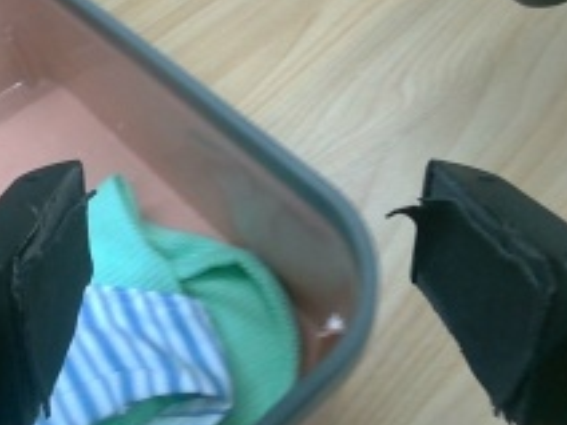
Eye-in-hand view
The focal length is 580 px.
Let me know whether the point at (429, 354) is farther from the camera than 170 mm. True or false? True.
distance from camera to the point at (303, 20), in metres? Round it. About 0.34 m.
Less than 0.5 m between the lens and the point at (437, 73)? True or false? True.
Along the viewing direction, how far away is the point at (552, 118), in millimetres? About 284 mm.
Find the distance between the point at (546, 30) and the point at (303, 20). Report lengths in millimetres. About 126 mm.
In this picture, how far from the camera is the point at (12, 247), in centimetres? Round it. About 7 cm.
